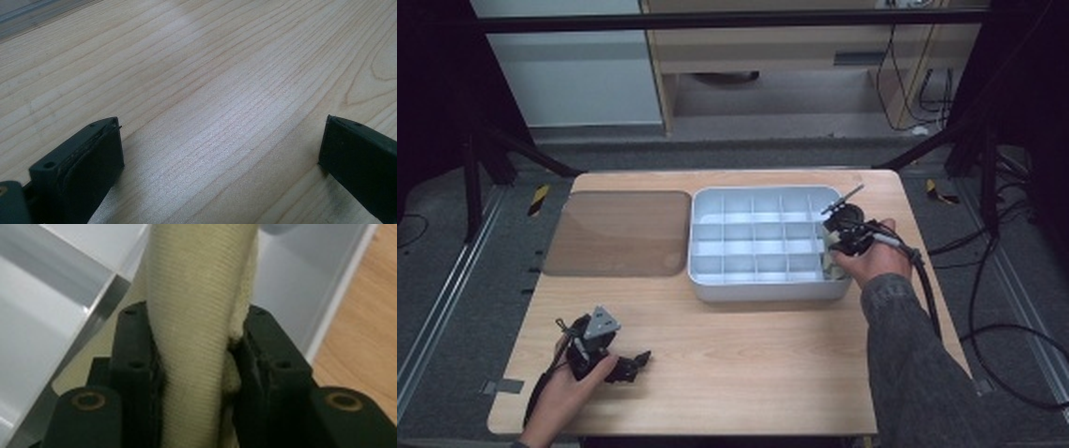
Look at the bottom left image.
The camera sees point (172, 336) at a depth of 8.9 centimetres.
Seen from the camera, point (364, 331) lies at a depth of 22.4 centimetres.
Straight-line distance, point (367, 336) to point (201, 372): 16.1 centimetres.
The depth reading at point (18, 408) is 17.2 centimetres.
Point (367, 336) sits 22.4 centimetres from the camera.
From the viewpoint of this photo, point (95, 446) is 6.2 centimetres away.
